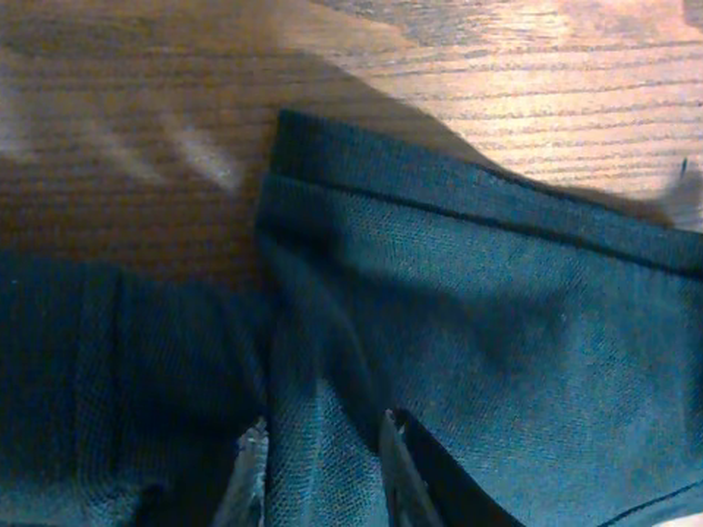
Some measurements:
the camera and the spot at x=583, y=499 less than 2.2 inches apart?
No.
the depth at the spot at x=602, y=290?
About 5.3 inches.
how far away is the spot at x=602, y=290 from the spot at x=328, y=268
About 3.1 inches.
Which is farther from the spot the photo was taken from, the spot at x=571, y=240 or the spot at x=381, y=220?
The spot at x=571, y=240.
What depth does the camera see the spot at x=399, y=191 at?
About 4.5 inches.
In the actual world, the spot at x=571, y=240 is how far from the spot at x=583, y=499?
About 2.9 inches.
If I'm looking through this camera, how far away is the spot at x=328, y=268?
About 4.4 inches.
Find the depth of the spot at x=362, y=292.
About 4.5 inches.
